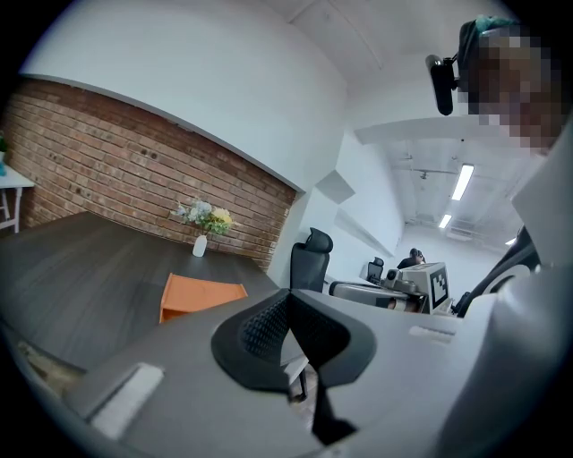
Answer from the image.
Query: What's the depth to the point at (x=338, y=250) (inches)? Reply in plain English.
Result: Seen from the camera, the point at (x=338, y=250) lies at a depth of 73.1 in.
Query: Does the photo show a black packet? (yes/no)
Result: no
Query: How much distance separates the camera from the point at (x=317, y=200) (inches)? Reply in plain English.
Result: From the viewpoint of this photo, the point at (x=317, y=200) is 43.1 in away.
